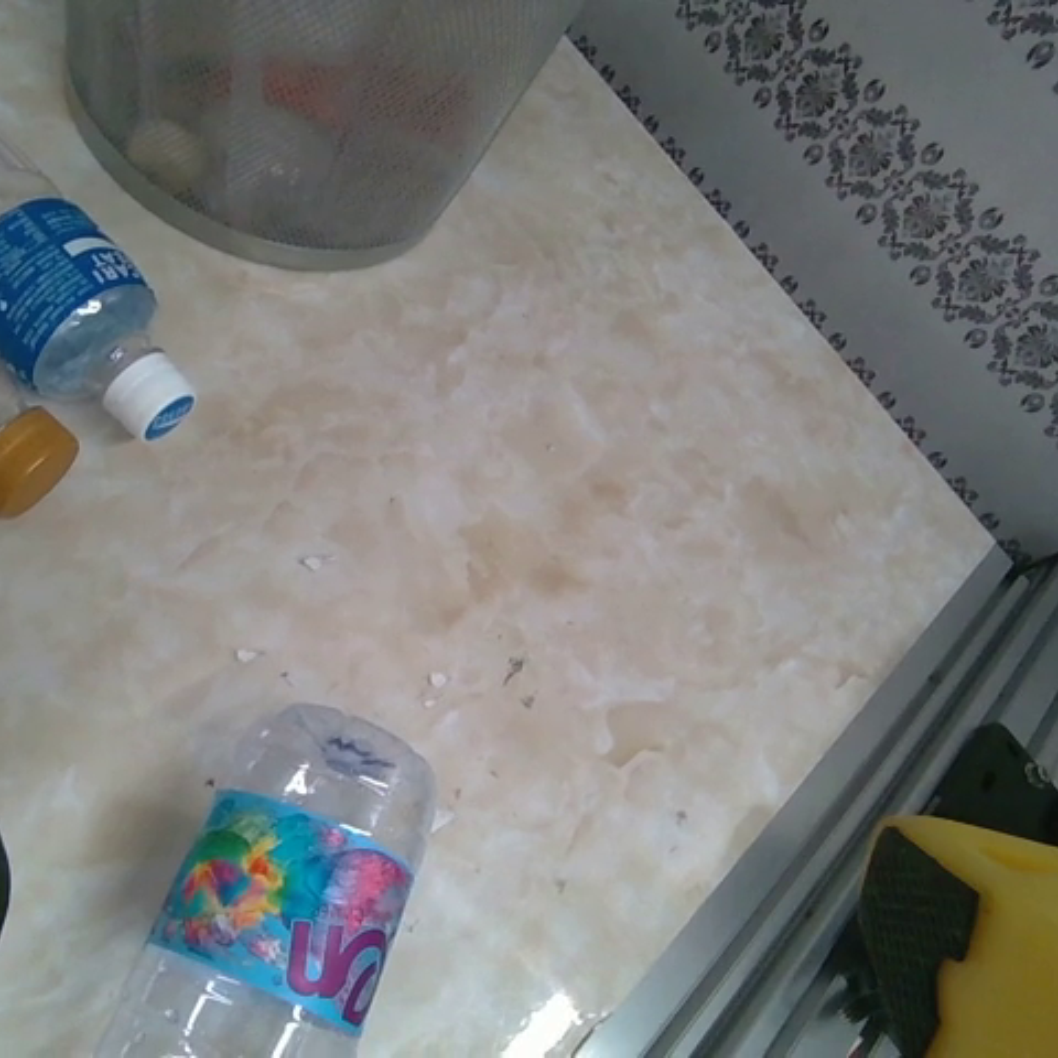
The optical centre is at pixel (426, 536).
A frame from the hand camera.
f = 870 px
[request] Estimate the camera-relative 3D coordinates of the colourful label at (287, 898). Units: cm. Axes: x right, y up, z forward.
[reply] (-3.8, -10.0, 23.9)
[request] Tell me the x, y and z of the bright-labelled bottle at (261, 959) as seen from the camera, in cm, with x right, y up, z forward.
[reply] (-4.4, -11.3, 23.0)
